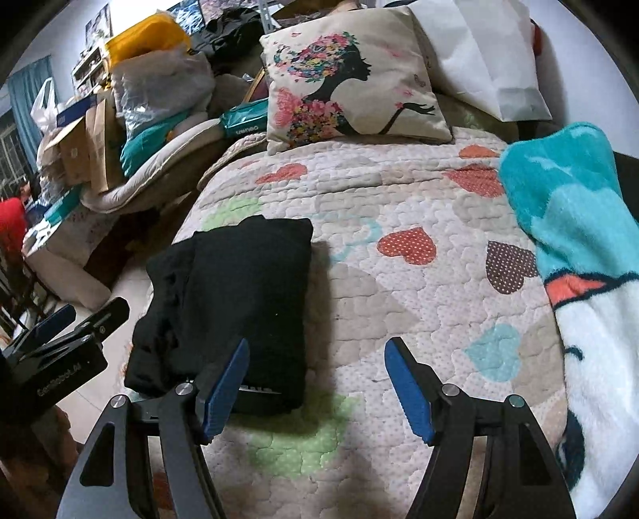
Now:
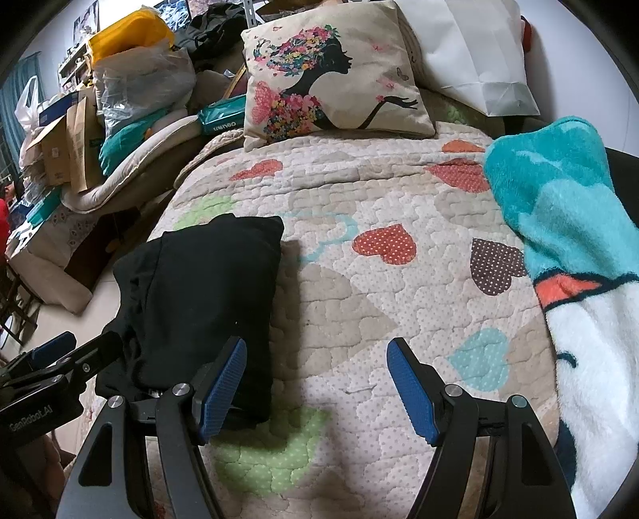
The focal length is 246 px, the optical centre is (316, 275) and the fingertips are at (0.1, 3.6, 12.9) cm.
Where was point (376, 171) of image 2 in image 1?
[397, 176]
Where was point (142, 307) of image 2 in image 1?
[179, 301]
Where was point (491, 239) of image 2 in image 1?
[505, 241]
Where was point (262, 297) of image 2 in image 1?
[295, 294]
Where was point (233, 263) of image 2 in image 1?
[265, 262]
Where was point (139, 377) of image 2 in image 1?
[174, 366]
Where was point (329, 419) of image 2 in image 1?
[357, 405]
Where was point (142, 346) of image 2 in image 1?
[179, 337]
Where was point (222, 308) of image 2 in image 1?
[256, 303]
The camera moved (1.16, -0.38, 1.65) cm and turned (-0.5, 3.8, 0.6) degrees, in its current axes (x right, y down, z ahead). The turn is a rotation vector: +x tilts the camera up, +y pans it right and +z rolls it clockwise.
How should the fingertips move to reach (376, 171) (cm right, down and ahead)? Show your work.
Same point in image 1: (397, 176)
Lens distortion: too large to triangulate
Depth: about 30.5 cm
Right of the camera: about 8.2 cm
Down from the camera: about -14.1 cm
Offset = (right, down, depth) - fingertips = (8.2, -14.1, 30.5) - (0.1, 3.6, 12.9) = (8.1, -17.7, 17.6) cm
Between the fingers? no
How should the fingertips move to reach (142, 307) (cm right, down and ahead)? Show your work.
Same point in image 1: (179, 301)
Lens distortion: too large to triangulate
Depth: about 15.8 cm
Right of the camera: about -13.7 cm
Down from the camera: about 2.5 cm
Offset = (right, down, depth) - fingertips = (-13.7, 2.5, 15.8) - (0.1, 3.6, 12.9) = (-13.8, -1.1, 2.9) cm
Between the fingers? no
